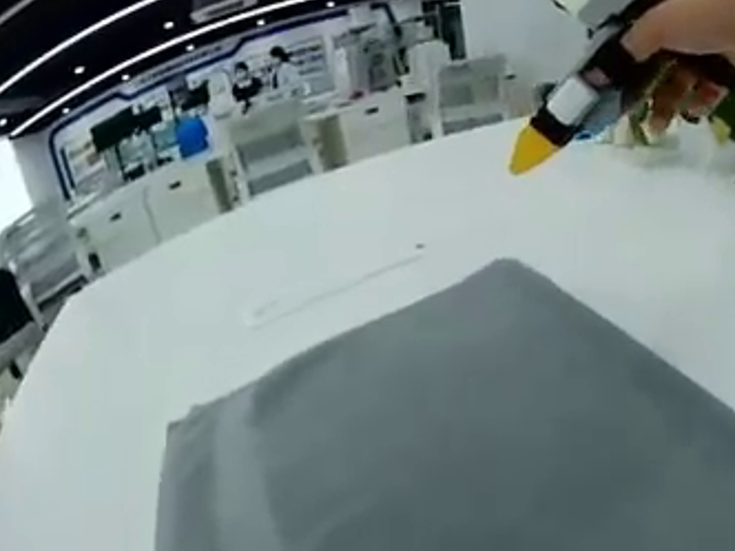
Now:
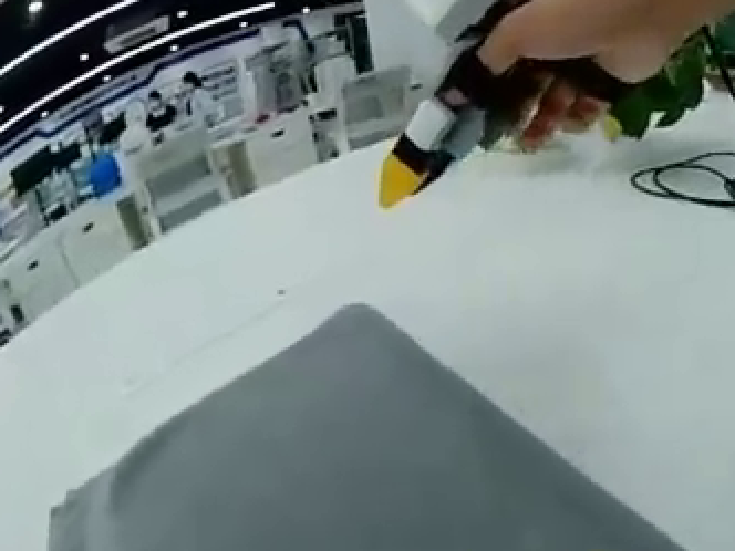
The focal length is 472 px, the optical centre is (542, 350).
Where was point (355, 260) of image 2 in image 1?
[491, 225]
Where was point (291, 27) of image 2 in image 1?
[378, 10]
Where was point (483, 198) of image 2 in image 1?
[605, 182]
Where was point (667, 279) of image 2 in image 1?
out of view
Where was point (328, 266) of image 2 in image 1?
[465, 228]
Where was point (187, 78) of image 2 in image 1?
[274, 52]
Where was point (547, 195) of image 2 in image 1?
[664, 187]
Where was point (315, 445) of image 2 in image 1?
[478, 372]
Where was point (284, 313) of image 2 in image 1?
[427, 264]
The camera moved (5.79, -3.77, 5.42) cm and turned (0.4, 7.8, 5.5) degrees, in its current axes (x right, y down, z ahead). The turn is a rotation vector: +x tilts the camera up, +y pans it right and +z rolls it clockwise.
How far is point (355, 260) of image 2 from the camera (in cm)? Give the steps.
Same point in image 1: (491, 225)
Lens distortion: too large to triangulate
Estimated depth ≈ 49.6 cm
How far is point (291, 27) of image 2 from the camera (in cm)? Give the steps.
Same point in image 1: (378, 10)
Lens distortion: too large to triangulate
Estimated depth ≈ 442.4 cm
